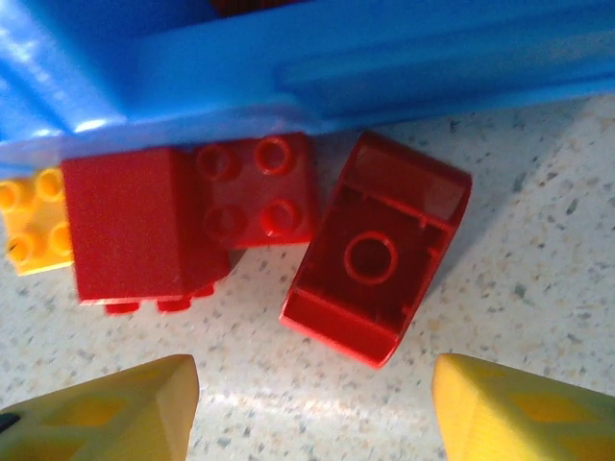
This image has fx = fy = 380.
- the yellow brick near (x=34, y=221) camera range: 11.3 cm
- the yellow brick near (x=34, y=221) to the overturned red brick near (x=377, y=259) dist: 10.3 cm
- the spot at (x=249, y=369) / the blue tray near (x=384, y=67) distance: 10.4 cm
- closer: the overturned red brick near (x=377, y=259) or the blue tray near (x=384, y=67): the blue tray
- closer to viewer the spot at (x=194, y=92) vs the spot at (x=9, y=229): the spot at (x=194, y=92)
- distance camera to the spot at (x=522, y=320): 11.2 cm
